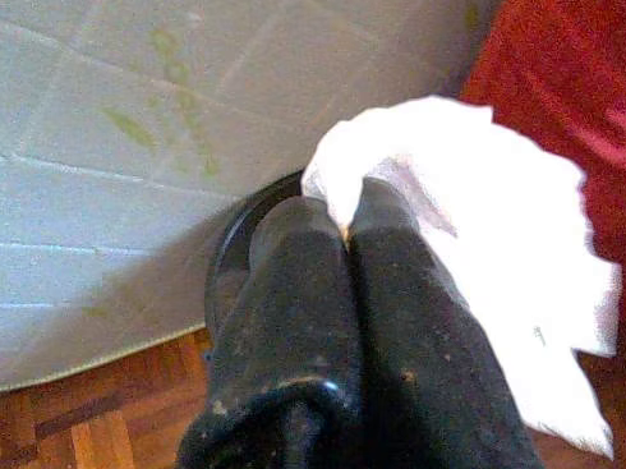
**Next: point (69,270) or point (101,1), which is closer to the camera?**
I'd say point (101,1).

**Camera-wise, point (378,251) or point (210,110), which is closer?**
Point (378,251), it seems.

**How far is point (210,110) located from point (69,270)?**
Looks like 238 mm.

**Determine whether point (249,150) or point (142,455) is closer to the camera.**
Point (249,150) is nearer the lens.

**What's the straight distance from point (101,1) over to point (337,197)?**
roughly 291 mm

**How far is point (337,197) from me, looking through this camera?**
Depth: 82 mm.

